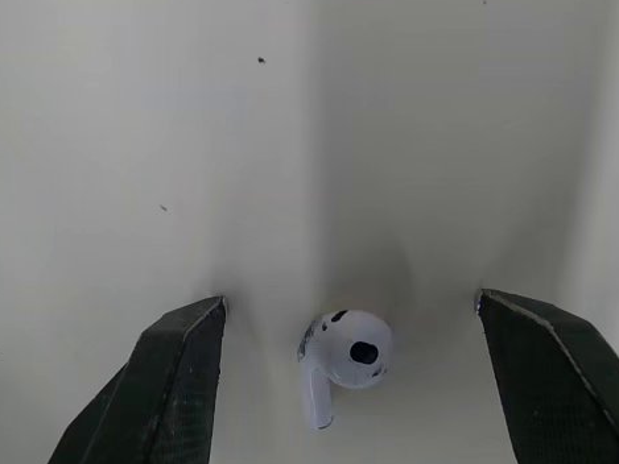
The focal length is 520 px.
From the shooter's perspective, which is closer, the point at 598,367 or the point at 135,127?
the point at 598,367

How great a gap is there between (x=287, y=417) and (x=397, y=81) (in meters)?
0.072

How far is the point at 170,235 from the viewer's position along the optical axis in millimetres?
98

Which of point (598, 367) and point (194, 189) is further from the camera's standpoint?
point (194, 189)

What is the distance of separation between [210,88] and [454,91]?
0.043 meters

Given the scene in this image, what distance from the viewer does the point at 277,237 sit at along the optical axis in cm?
9.9

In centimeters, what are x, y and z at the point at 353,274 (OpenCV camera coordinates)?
(0.8, 0.9, 10.1)

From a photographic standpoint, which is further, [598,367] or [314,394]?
[314,394]

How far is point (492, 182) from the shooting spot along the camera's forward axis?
97 millimetres

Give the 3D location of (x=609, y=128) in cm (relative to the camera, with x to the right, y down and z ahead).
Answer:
(5.5, -1.9, 9.5)

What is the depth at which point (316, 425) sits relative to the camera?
0.106 metres

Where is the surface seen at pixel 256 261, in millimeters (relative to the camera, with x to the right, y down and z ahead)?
(-10, 6, 100)

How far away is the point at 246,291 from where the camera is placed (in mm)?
102

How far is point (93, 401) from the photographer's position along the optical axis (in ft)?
0.218

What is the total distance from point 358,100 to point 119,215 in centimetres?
4.9

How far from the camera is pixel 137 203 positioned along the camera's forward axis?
0.314ft

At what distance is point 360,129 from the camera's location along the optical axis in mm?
93

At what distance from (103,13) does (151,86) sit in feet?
0.043

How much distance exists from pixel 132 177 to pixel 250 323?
0.119 ft

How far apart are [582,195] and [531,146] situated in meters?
0.015

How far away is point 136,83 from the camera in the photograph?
0.292 feet
